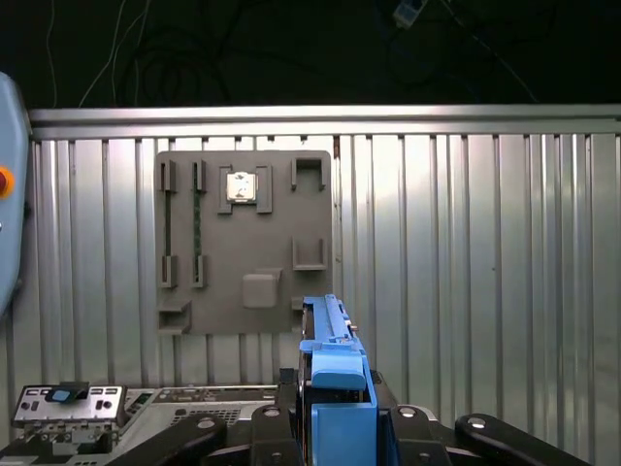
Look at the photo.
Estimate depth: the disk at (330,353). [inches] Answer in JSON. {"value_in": 5.3}
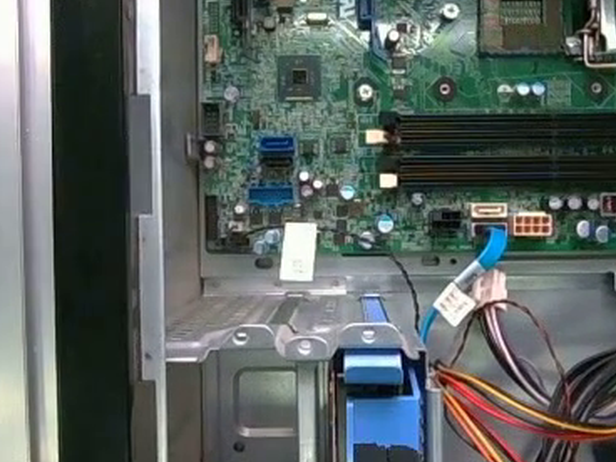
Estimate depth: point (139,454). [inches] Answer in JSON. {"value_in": 7.1}
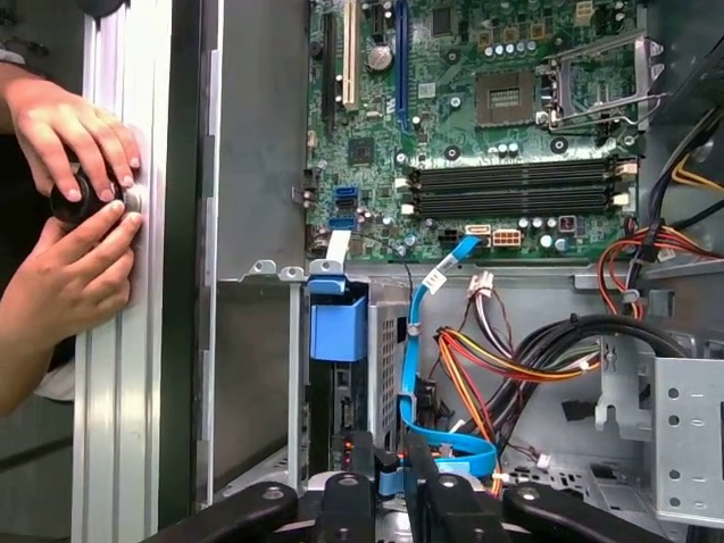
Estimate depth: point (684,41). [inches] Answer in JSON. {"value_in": 9.8}
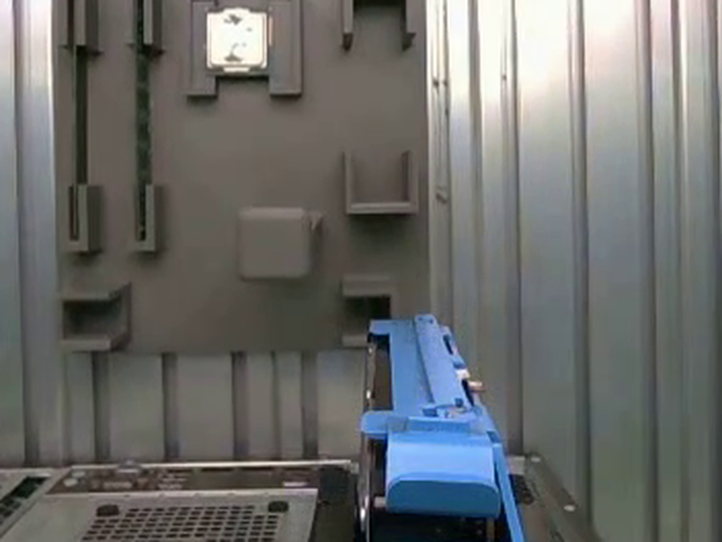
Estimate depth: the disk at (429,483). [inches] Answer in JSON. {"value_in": 5.0}
